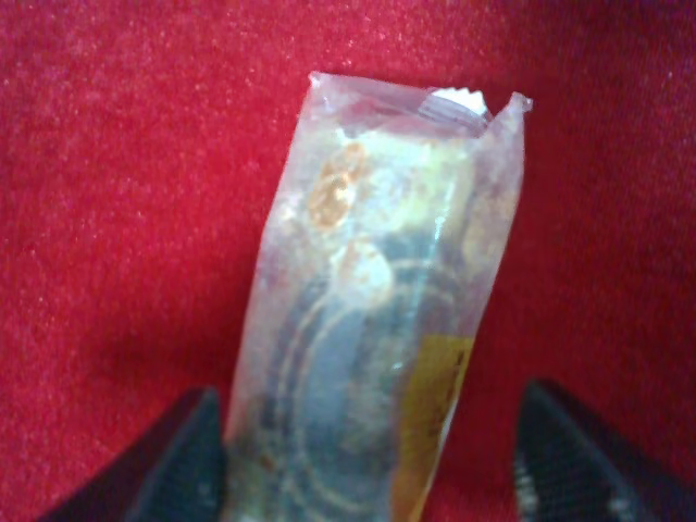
- Depth of the spot at [251, 60] from the viewer (inches)?
- The depth is 5.5 inches.
- Given 8 inches, is the spot at [106, 140] nearer the camera than that?
- Yes
- Next: the spot at [630, 209] or the spot at [345, 317], which is closer to the camera?
- The spot at [345, 317], it seems.
- How far away from the viewer does the spot at [241, 96] sit (inches)?
- About 5.5 inches from the camera.
- Estimate the true distance between the spot at [630, 209] and the spot at [106, 140]. (Unit: inches)
- The distance is about 4.5 inches.
